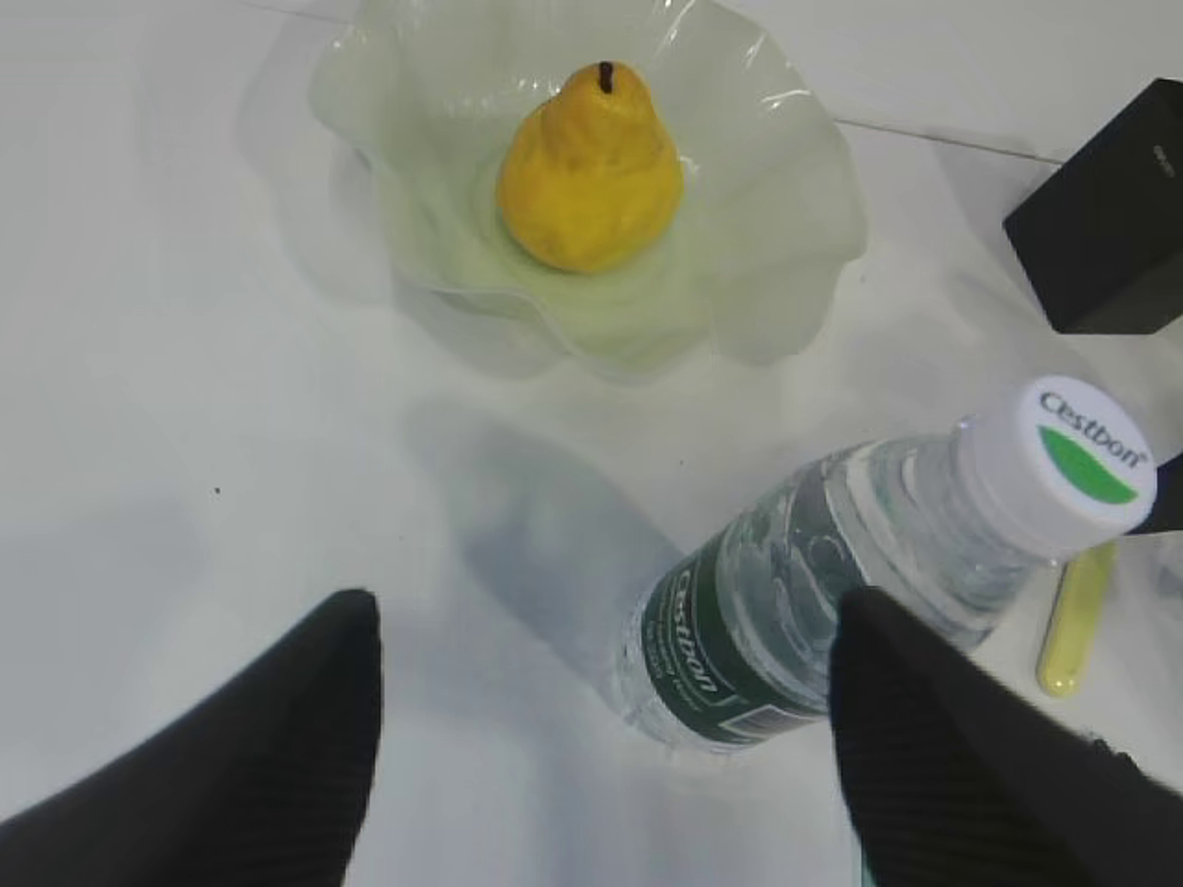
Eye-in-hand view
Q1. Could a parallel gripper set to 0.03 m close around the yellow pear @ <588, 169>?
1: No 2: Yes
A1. 1: No

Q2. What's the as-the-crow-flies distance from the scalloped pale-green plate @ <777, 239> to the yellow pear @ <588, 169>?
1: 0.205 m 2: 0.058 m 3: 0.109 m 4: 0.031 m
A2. 3: 0.109 m

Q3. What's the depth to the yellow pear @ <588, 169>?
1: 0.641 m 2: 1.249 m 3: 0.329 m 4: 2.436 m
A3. 3: 0.329 m

